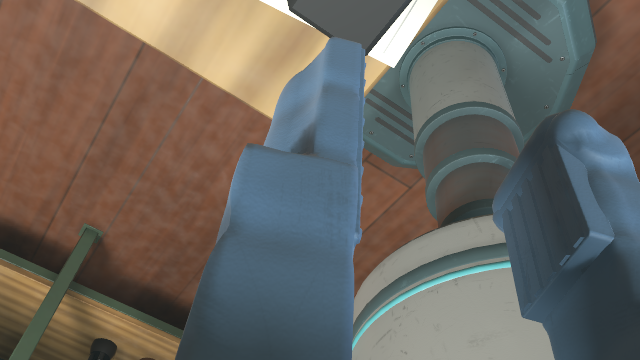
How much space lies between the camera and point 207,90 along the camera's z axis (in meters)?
1.35

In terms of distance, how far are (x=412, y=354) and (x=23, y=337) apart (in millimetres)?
1238

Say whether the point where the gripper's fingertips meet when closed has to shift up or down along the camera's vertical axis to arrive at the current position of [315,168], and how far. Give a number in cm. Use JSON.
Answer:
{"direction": "down", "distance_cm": 1.9}

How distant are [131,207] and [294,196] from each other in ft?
5.31

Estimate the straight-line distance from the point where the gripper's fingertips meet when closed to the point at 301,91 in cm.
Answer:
2.5

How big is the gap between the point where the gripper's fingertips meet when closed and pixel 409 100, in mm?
966

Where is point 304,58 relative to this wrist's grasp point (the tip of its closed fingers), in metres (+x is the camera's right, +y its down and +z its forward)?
(-0.018, -0.061, 0.233)

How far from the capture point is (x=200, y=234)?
1.66m

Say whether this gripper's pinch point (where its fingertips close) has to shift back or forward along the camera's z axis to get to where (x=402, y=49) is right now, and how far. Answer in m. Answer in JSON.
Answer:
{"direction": "forward", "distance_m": 0.222}

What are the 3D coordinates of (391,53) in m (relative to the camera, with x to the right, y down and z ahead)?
(0.047, -0.084, 0.374)

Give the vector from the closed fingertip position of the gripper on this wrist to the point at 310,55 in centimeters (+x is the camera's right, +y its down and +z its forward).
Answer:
(-1.4, -6.3, 23.1)

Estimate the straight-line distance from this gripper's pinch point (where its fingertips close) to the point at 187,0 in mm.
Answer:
251

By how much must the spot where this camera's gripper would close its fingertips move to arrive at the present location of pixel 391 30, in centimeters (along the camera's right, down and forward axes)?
(3.8, -7.5, 21.5)

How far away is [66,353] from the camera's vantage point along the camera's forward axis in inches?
69.24

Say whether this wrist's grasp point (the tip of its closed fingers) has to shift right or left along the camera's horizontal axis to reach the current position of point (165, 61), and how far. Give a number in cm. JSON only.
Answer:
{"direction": "left", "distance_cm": 36.7}

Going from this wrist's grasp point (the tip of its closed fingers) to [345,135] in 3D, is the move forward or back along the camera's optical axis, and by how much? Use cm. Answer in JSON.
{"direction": "back", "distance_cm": 4.4}

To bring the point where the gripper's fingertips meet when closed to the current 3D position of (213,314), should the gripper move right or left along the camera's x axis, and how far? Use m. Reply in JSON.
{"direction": "left", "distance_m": 0.021}

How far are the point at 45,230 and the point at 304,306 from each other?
182.9cm

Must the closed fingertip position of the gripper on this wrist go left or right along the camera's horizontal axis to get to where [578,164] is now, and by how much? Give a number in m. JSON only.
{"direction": "right", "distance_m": 0.050}

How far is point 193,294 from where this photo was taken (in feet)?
6.00
